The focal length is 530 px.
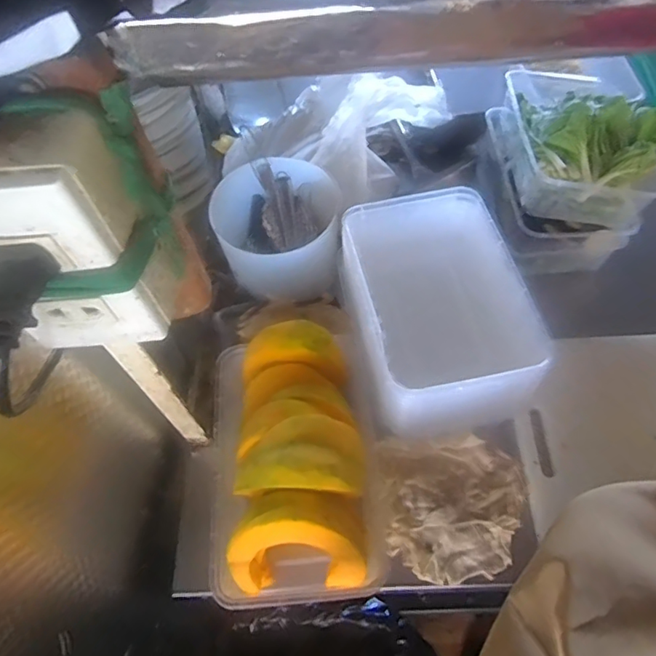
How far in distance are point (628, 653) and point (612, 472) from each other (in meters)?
0.38

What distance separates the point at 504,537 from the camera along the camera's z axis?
54.4cm

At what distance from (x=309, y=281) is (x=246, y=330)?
9.8cm

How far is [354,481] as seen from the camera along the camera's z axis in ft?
1.56

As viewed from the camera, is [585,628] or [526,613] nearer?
[585,628]

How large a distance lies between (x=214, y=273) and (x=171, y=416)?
8.86 inches

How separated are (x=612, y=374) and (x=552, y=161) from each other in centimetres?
25.1

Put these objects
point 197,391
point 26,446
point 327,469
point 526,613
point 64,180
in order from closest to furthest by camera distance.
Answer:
1. point 64,180
2. point 526,613
3. point 327,469
4. point 26,446
5. point 197,391

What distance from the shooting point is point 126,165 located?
0.22 m

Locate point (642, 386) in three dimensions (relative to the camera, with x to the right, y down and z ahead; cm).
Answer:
(35.7, 6.6, 60.4)

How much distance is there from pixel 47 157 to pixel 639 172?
602 millimetres

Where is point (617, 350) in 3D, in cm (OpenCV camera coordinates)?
(33.8, 2.7, 62.0)

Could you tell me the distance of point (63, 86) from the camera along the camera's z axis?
0.662 feet

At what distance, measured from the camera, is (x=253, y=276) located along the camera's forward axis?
0.62 metres

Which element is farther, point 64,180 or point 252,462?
point 252,462

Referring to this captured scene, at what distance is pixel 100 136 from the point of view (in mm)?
209

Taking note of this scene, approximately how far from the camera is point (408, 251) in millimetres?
585

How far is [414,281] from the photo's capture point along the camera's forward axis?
0.57m

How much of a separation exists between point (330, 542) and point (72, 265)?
33.3cm

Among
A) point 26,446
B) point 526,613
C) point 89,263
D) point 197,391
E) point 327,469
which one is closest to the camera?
point 89,263

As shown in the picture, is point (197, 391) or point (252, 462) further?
point (197, 391)

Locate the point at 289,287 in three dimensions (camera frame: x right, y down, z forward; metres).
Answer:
(-0.045, -0.048, 0.631)

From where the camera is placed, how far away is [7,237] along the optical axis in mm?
206
